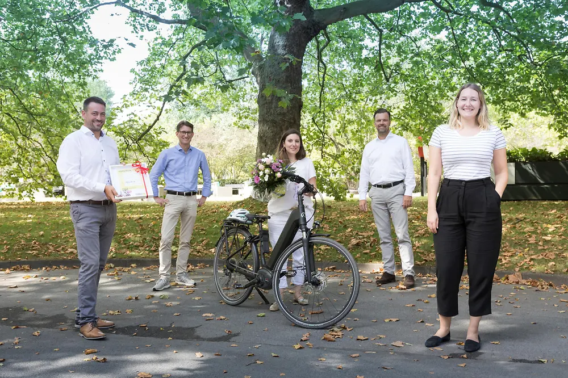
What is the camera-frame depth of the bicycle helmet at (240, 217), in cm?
703.1
